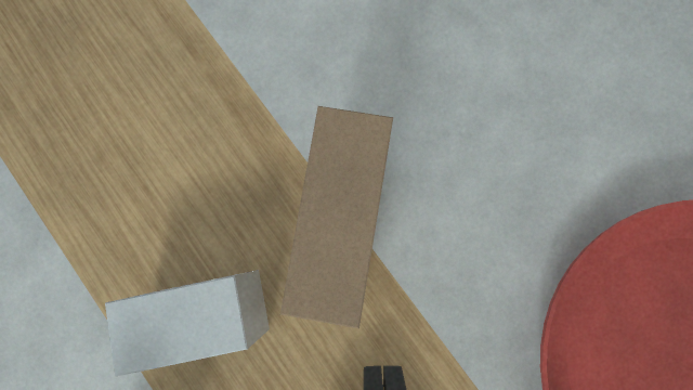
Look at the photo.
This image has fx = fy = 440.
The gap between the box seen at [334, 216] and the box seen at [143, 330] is 38 mm.
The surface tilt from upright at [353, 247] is 90°.
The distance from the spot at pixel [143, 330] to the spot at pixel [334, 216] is 157 mm.
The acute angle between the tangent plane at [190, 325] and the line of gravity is 90°.
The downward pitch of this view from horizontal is 83°.
